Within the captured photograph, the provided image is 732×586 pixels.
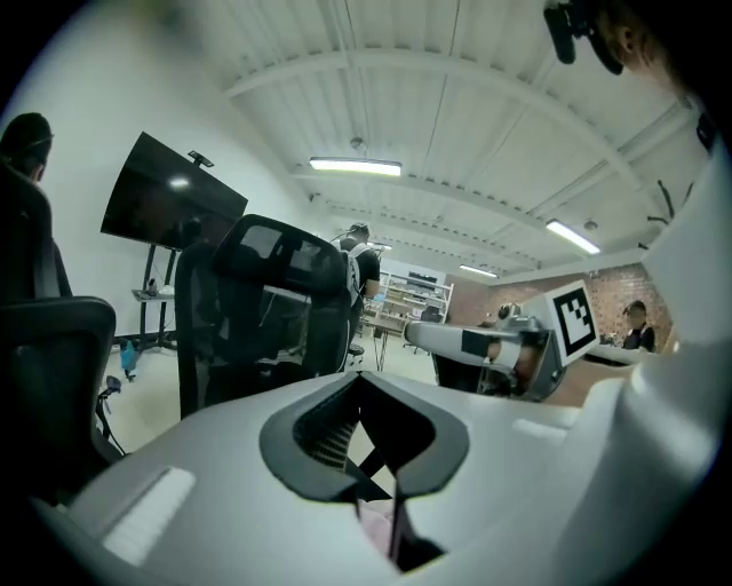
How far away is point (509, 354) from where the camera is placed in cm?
12.2

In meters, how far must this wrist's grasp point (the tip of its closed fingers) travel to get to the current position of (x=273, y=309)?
0.403

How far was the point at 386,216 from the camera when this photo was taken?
3773 mm

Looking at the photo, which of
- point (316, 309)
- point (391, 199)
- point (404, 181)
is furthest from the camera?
point (391, 199)

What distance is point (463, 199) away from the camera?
7.147 ft

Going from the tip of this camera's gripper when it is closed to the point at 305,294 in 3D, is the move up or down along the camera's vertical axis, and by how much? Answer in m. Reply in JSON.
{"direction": "up", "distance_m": 0.042}

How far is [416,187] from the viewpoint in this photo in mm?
2283

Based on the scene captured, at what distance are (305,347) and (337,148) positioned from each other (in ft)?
8.730

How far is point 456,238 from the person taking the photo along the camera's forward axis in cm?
358.4

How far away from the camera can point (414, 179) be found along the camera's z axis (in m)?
2.283

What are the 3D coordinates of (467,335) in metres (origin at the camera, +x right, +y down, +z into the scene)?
(0.091, 0.039, 0.132)

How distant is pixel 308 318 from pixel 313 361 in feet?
0.449

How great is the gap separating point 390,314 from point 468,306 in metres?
2.577

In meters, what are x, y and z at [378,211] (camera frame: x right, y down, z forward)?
(0.395, -1.761, 3.627)

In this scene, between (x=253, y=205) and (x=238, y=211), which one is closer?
(x=238, y=211)

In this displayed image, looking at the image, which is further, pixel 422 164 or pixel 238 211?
pixel 422 164

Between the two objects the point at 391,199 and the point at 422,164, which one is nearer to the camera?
the point at 422,164

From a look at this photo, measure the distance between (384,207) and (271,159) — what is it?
90.61 inches

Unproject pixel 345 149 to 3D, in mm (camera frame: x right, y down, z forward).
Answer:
(-196, -1980, 2032)

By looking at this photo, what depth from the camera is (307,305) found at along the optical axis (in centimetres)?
49.8

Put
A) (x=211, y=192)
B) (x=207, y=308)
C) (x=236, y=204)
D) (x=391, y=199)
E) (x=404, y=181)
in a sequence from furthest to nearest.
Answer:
1. (x=391, y=199)
2. (x=404, y=181)
3. (x=236, y=204)
4. (x=211, y=192)
5. (x=207, y=308)

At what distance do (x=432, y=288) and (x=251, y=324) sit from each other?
479.7 centimetres

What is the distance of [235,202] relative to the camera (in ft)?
4.585

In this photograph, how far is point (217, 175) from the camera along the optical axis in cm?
140.9

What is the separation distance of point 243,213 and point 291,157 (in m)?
1.599

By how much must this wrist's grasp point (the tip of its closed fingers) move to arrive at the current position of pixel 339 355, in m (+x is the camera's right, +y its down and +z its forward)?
(-0.080, 0.169, 0.463)

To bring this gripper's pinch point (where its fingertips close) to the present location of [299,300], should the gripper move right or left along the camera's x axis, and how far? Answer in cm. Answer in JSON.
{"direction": "left", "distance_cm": 18.3}
